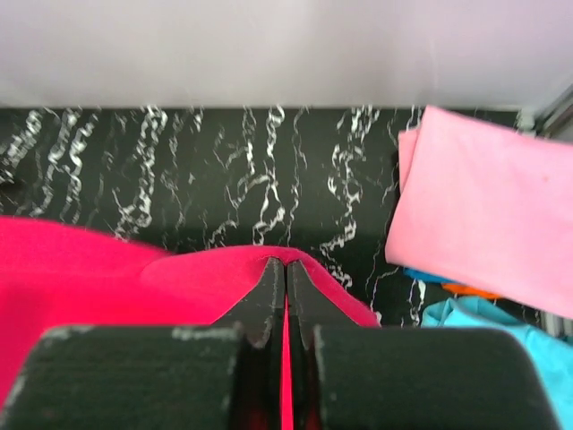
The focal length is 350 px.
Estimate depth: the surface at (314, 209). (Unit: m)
approximately 0.527 metres

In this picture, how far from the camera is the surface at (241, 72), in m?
approximately 0.506 metres

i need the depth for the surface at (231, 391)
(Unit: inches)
approximately 1.3 inches

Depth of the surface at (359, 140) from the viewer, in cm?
approximately 54.9 centimetres

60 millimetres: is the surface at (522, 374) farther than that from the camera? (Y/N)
N

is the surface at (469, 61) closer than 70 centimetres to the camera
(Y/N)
Y

